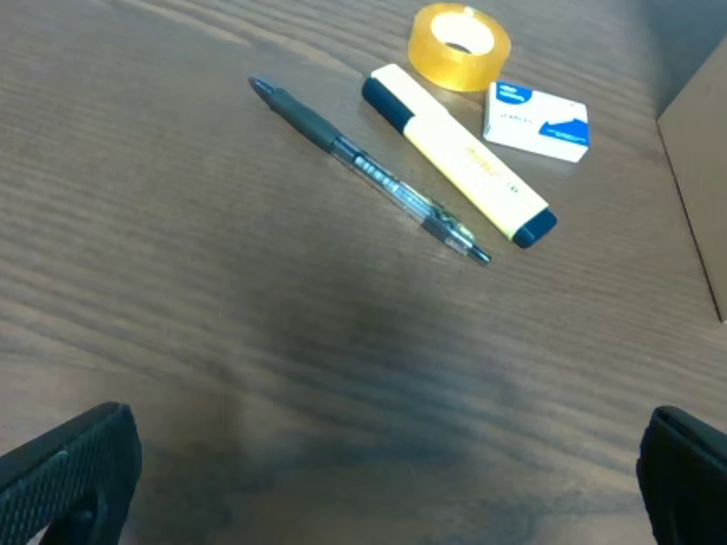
To reach the black pen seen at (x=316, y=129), the hand has to go left.
The camera sees the black pen at a depth of 25 cm.
Along where the gripper points, the separation between its tips and the yellow highlighter is 17 cm.
